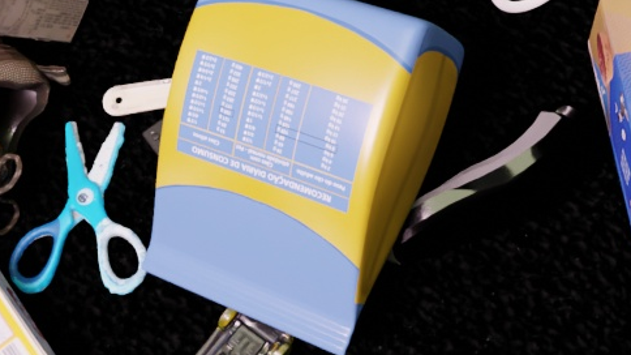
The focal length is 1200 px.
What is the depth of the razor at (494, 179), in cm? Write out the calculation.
Edges: (400, 232), (578, 115)
Real span across the view ≈ 13.7 cm
Span in the image = √((578 - 400)² + (232 - 115)²) = 213 px
Depth = focal length × real span / span in the image = 1200 × 13.7 / 213 = 77.2 cm
